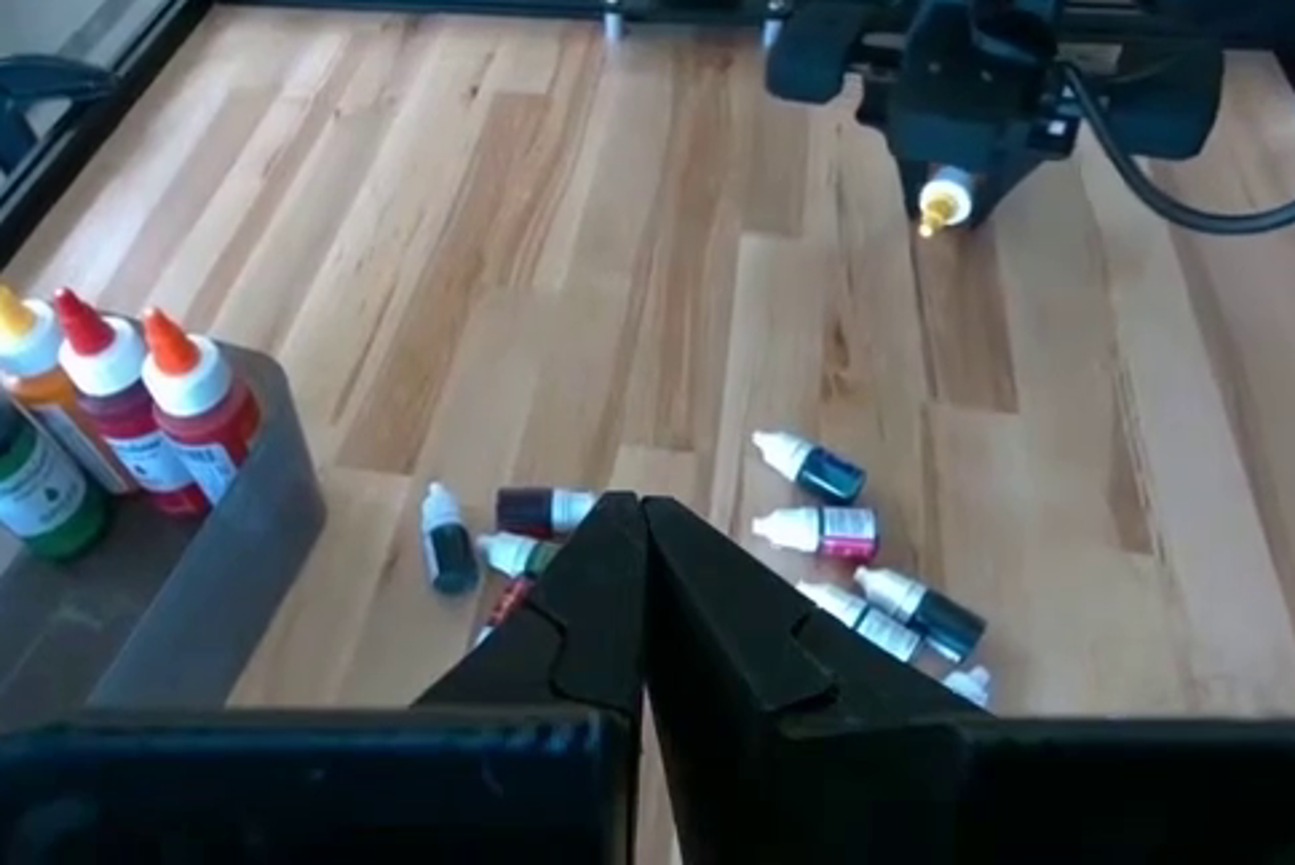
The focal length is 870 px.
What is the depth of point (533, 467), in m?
0.387
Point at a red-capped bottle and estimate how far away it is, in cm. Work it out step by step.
Position in the image: (207, 408)
Opposite edges: (159, 421), (233, 372)
Span in pixels = √((233 - 159)² + (421 - 372)²) = 89 px
True span ≈ 3.2 cm
Distance from the camera = focal length · true span / span in pixels = 870 · 3.2 / 89 = 31.3 cm
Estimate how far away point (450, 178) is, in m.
0.511
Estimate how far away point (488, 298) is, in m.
0.451
